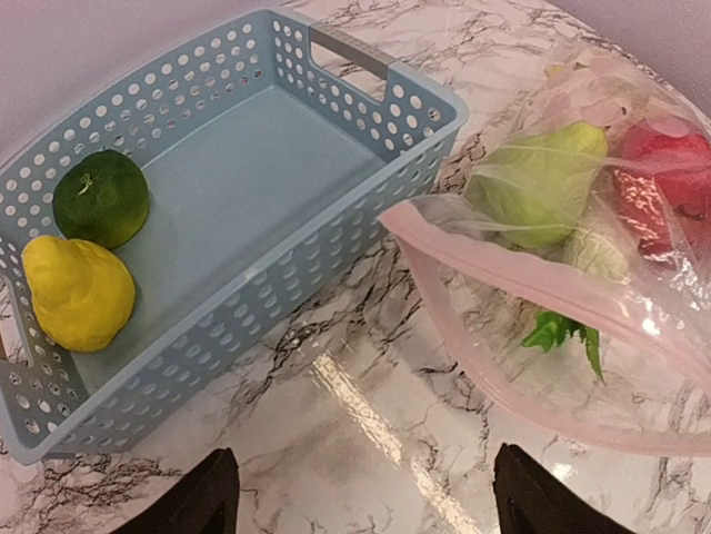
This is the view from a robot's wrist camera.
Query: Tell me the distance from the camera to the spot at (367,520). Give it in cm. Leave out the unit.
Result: 17.3
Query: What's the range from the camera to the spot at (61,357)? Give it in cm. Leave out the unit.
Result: 18.8
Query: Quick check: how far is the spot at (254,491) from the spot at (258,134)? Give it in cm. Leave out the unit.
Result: 26.1
